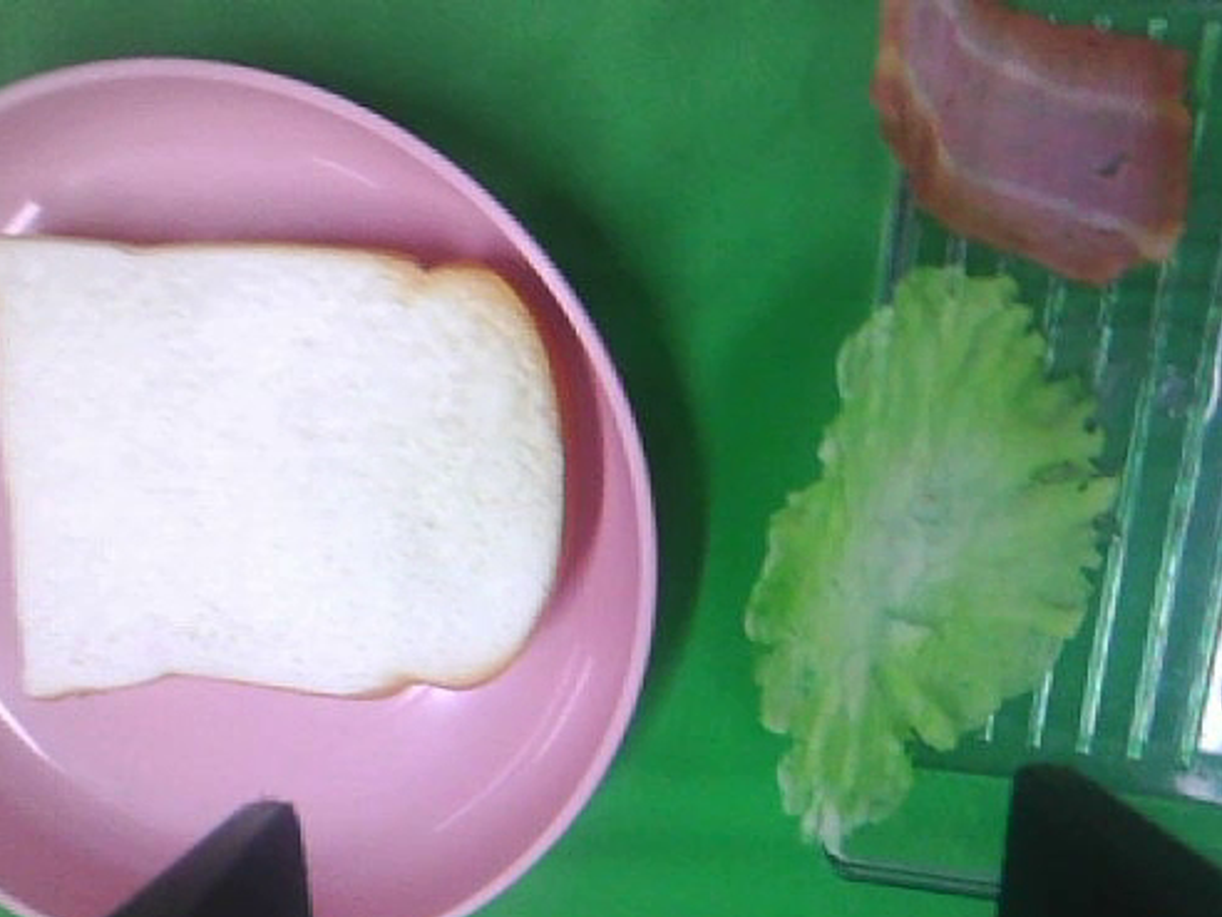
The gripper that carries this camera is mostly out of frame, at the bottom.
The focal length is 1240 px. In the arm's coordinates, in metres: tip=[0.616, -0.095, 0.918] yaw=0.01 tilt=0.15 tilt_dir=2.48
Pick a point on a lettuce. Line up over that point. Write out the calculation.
Lettuce: at (920, 595)
Spot straight below the gripper: (702, 486)
Gap right in the image ≈ 0.047 m
Gap up in the image ≈ -0.015 m
Image right, in the arm's axes = (cos(yaw), sin(yaw)) = (cos(0.01), sin(0.01)) = (1.000, 0.010)
Image up, in the arm's axes = (-sin(yaw), cos(yaw)) = (-0.010, 1.000)
Move = gap right × image right + gap up × image up = 0.047 × (1.000, 0.010) + (-0.015) × (-0.010, 1.000) = (0.047, -0.015) m
Goal = tip + move = (0.616, -0.095) + (0.047, -0.015) = (0.663, -0.110) m
Distance to move = √(0.047² + (-0.015)²) = 0.049 m
Lined up already (within 0.02 m)? 0.049 ≥ 0.02, so no
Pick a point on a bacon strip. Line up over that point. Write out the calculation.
Bacon strip: at (1041, 135)
Spot straight below the gripper: (702, 486)
Gap right in the image ≈ 0.067 m
Gap up in the image ≈ 0.076 m
Image right, in the arm's axes = (cos(yaw), sin(yaw)) = (cos(0.01), sin(0.01)) = (1.000, 0.010)
Image up, in the arm's axes = (-sin(yaw), cos(yaw)) = (-0.010, 1.000)
Move = gap right × image right + gap up × image up = 0.067 × (1.000, 0.010) + 0.076 × (-0.010, 1.000) = (0.066, 0.077) m
Goal = tip + move = (0.616, -0.095) + (0.066, 0.077) = (0.682, -0.018) m
Distance to move = √(0.066² + 0.077²) = 0.101 m
Lined up already (within 0.02 m)? 0.101 ≥ 0.02, so no
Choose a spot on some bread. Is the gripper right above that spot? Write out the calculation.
Bread: at (286, 453)
Spot straight below the gripper: (702, 486)
Gap right in the image ≈ -0.089 m
Gap up in the image ≈ 0.010 m
Image right, in the arm's axes = (cos(yaw), sin(yaw)) = (cos(0.01), sin(0.01)) = (1.000, 0.010)
Image up, in the arm's axes = (-sin(yaw), cos(yaw)) = (-0.010, 1.000)
Move = gap right × image right + gap up × image up = -0.089 × (1.000, 0.010) + 0.010 × (-0.010, 1.000) = (-0.089, 0.009) m
Goal = tip + move = (0.616, -0.095) + (-0.089, 0.009) = (0.527, -0.086) m
Distance to move = √((-0.089)² + 0.009²) = 0.089 m
Lined up (within 0.02 m)? 0.089 ≥ 0.02, so no
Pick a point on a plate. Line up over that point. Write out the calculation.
Plate: at (428, 793)
Spot straight below the gripper: (702, 486)
Gap right in the image ≈ -0.065 m
Gap up in the image ≈ -0.075 m
Image right, in the arm's axes = (cos(yaw), sin(yaw)) = (cos(0.01), sin(0.01)) = (1.000, 0.010)
Image up, in the arm's axes = (-sin(yaw), cos(yaw)) = (-0.010, 1.000)
Move = gap right × image right + gap up × image up = -0.065 × (1.000, 0.010) + (-0.075) × (-0.010, 1.000) = (-0.064, -0.076) m
Goal = tip + move = (0.616, -0.095) + (-0.064, -0.076) = (0.552, -0.171) m
Distance to move = √((-0.064)² + (-0.076)²) = 0.099 m
Lined up already (within 0.02 m)? 0.099 ≥ 0.02, so no
